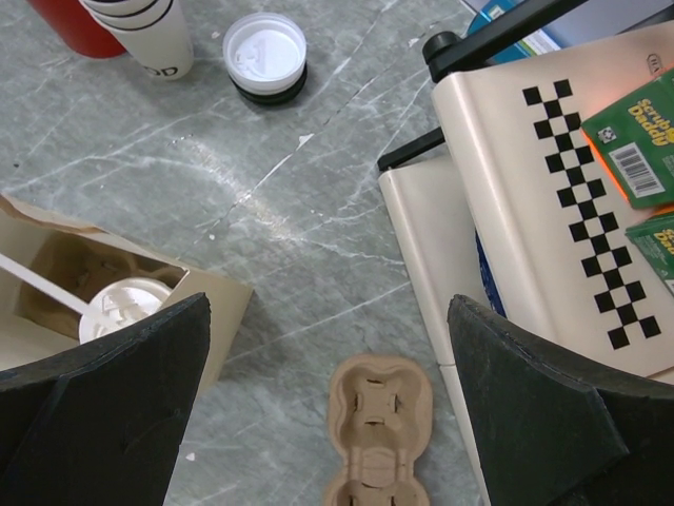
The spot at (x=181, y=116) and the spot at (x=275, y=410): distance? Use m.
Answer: 0.366
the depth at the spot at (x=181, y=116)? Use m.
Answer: 0.502
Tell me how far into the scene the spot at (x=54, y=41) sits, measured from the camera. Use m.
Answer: 0.503
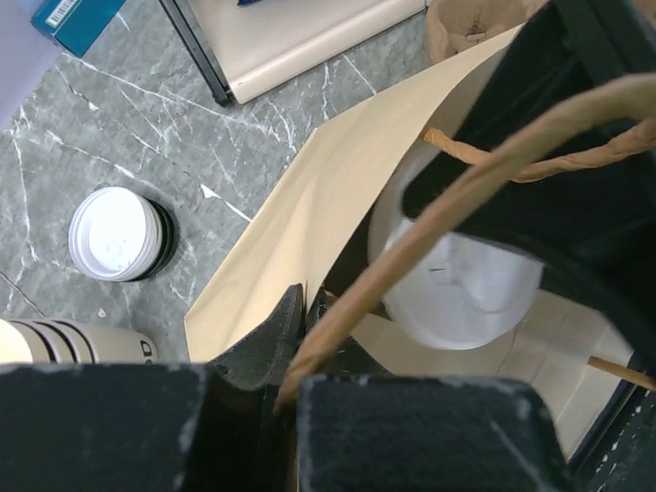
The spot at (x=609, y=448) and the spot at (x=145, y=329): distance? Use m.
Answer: 0.456
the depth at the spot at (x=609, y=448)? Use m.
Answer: 0.351
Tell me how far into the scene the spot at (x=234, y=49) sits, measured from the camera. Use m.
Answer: 0.440
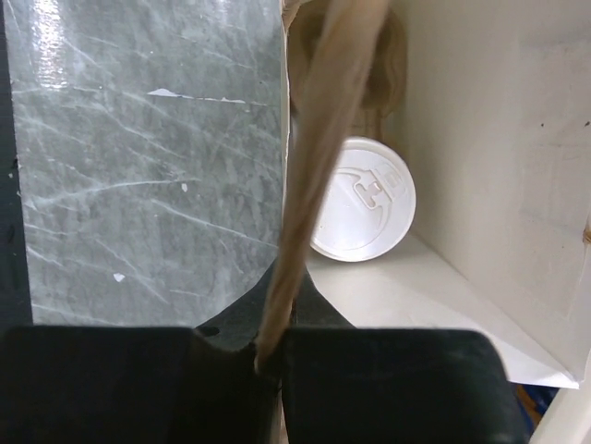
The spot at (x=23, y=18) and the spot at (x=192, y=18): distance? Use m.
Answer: 0.129
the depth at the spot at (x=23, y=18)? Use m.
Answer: 0.283
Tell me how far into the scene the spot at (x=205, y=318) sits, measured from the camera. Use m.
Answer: 0.388
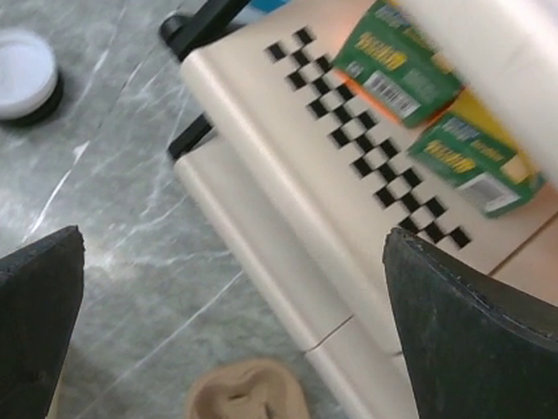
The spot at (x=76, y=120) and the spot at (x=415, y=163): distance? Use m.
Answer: 0.375
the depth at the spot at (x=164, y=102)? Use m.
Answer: 0.573
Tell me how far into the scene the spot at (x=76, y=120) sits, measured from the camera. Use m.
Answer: 0.550
